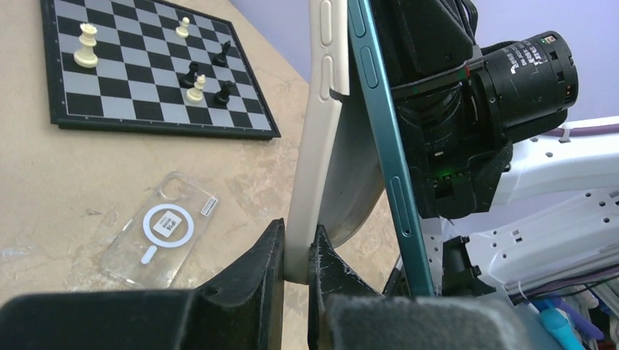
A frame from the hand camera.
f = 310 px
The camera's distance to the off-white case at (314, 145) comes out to 0.11 meters.
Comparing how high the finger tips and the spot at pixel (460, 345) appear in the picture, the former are higher.
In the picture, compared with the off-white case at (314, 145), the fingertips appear lower.
